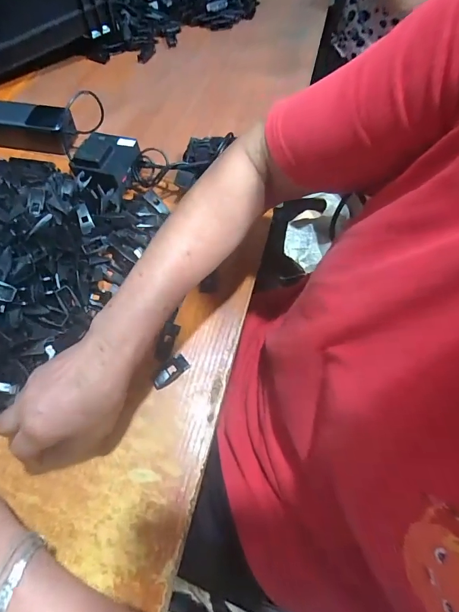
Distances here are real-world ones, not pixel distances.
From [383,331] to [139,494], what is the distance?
25.5 centimetres

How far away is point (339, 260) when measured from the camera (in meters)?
0.300

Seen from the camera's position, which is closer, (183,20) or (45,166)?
(45,166)

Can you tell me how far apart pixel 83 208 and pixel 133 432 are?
0.265 meters

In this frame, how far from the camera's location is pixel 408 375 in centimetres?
24.8

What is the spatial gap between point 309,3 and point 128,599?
1097 millimetres

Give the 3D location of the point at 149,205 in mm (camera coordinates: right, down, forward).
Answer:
(-111, -139, 457)

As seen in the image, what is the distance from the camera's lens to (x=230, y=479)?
1.463 ft

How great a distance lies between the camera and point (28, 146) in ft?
1.629

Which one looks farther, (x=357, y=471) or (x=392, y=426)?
(x=357, y=471)

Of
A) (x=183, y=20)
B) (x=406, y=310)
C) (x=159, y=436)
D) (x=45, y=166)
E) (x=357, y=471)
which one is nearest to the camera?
(x=406, y=310)

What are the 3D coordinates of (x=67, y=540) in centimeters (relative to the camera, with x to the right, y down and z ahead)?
(-14.4, 19.7, 32.7)

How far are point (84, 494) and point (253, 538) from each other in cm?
17.8

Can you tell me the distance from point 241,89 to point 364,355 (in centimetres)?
55.8

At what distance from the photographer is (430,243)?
0.746 feet

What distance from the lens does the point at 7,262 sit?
14.33 inches

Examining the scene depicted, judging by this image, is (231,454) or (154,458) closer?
(154,458)

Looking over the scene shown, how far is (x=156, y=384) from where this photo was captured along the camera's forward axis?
38.2cm

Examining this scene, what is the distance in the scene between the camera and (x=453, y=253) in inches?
8.56

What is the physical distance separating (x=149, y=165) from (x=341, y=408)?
0.366 metres

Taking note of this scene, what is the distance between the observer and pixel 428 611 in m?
0.230

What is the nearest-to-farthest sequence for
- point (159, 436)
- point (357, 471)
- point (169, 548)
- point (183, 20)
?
point (357, 471) → point (169, 548) → point (159, 436) → point (183, 20)

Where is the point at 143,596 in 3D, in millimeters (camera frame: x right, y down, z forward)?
(-75, 227, 322)
